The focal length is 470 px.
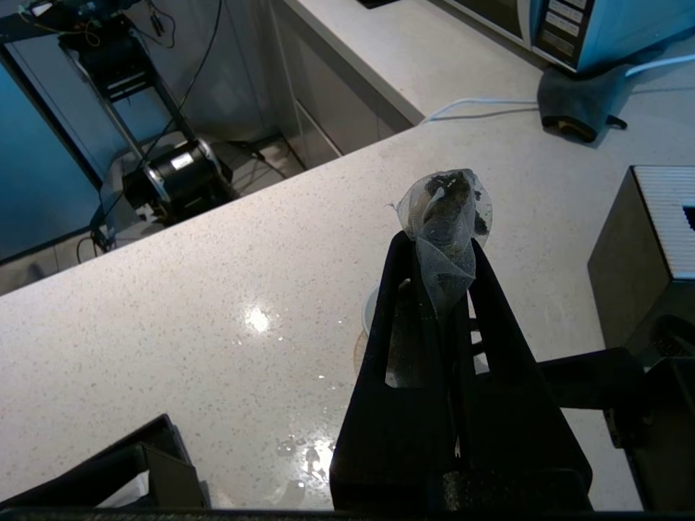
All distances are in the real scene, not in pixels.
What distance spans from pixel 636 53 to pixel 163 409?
0.869 meters

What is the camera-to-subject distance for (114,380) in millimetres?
513

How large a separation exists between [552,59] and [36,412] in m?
0.819

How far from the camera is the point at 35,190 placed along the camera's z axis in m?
1.575

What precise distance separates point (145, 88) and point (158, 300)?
3.201 ft

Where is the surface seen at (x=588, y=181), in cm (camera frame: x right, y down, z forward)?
(33.3, -10.8, 61.6)

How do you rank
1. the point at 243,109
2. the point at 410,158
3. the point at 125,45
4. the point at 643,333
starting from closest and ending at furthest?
the point at 643,333 → the point at 410,158 → the point at 125,45 → the point at 243,109

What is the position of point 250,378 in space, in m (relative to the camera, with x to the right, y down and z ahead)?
(-0.096, 0.122, 0.496)

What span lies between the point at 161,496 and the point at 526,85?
75.5cm

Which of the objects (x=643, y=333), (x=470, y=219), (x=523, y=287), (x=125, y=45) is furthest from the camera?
(x=125, y=45)

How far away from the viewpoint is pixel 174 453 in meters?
0.448

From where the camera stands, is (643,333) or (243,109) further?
(243,109)

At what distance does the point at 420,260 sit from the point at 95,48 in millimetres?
1362

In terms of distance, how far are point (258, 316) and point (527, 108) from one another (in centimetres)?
52.3

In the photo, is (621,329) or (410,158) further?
(410,158)

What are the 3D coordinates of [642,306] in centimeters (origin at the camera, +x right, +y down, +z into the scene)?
(25.2, 3.9, 37.5)

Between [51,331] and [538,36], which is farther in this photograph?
[538,36]

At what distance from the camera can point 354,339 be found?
20.03 inches

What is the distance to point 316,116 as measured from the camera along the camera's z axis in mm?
1320

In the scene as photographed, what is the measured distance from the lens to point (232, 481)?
1.424 ft

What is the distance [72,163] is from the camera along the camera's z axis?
1.566 metres

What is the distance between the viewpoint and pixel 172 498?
0.363 m

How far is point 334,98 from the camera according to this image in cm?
110.3
